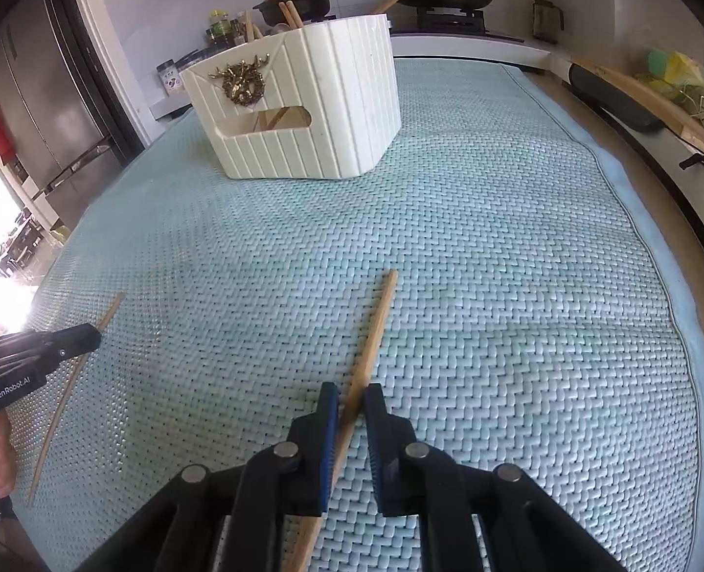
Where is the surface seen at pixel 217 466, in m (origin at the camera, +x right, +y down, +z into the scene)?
(-0.065, 0.085, 0.114)

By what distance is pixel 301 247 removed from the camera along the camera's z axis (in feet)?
0.621

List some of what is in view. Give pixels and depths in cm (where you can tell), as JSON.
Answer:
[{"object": "holder", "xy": [305, 110], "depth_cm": 18.8}, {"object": "fridge", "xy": [41, 101]}, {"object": "wooden strip", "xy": [648, 95]}, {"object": "brass ornament", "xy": [241, 83], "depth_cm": 17.2}]

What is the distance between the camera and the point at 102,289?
0.722 feet

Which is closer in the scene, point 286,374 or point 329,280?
point 286,374

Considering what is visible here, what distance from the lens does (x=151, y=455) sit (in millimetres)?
119

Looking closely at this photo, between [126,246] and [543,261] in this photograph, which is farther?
[126,246]

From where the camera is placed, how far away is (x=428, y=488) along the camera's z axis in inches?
2.33

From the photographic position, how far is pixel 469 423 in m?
0.111

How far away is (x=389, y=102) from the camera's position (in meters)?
0.227

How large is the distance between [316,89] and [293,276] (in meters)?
0.126

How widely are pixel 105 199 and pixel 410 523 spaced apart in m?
0.589

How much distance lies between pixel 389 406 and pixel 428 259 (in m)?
0.087

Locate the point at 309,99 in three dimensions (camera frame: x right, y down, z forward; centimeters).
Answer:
(-2.8, -12.8, 17.5)

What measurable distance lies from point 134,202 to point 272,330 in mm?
329

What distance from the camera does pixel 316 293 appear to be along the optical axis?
0.167m

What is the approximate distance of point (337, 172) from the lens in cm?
22.5

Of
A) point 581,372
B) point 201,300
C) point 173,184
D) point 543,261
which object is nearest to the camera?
point 581,372
